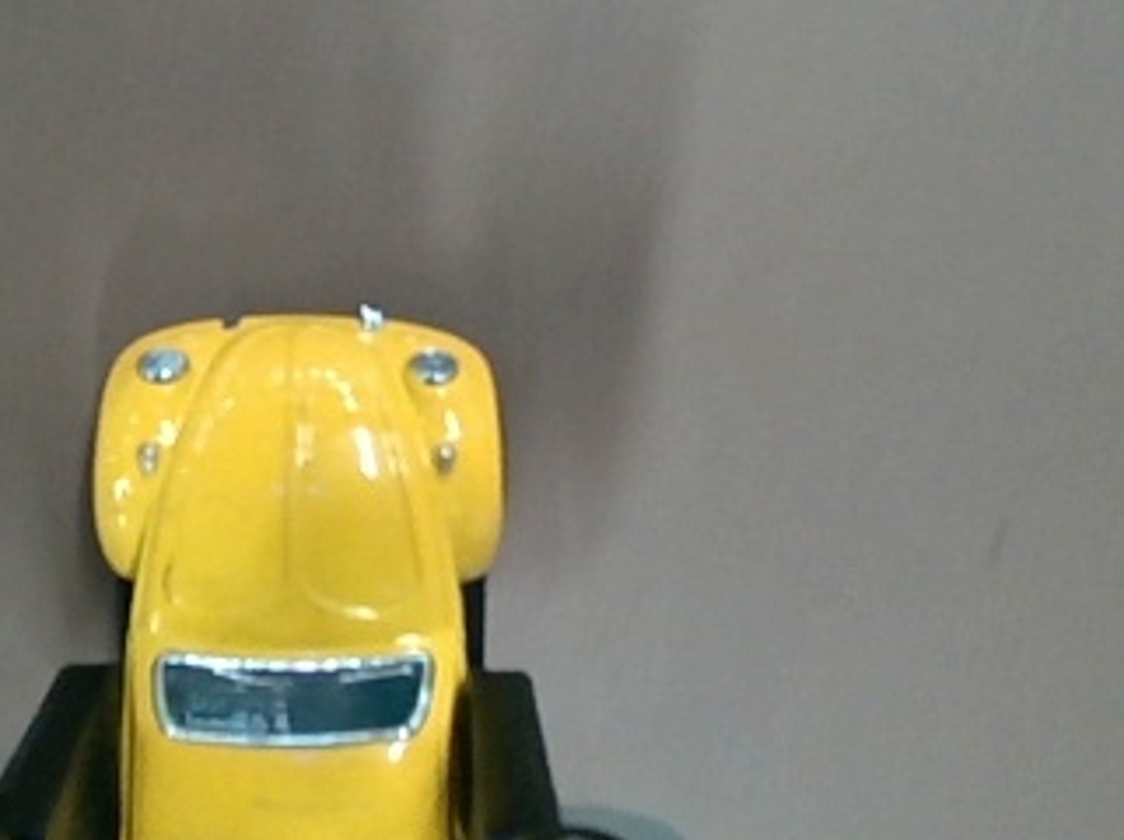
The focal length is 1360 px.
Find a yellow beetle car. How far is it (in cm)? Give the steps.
Position in the image: (299, 474)
Edges: (127, 698), (460, 698)
Size in pixels = 460 - 127 = 333 px
Actual size ≈ 3.4 cm
Distance from the camera = focal length * actual size / size in pixels = 1360 * 3.4 / 333 = 13.9 cm
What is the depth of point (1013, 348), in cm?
17.1
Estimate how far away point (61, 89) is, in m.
0.165
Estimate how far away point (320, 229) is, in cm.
16.7
